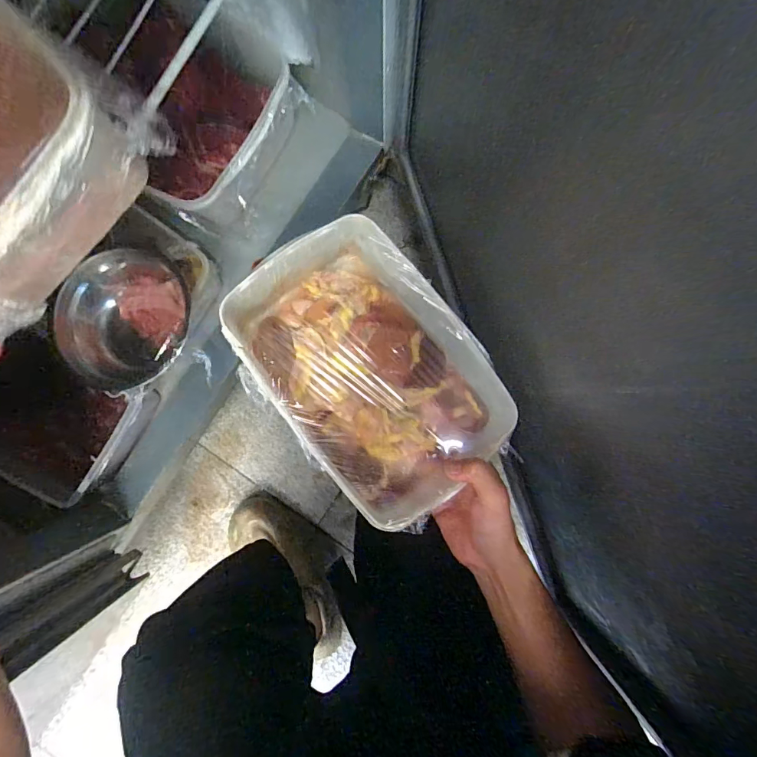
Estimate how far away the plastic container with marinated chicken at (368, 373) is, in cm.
42.9
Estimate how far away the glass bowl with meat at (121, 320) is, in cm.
52.0
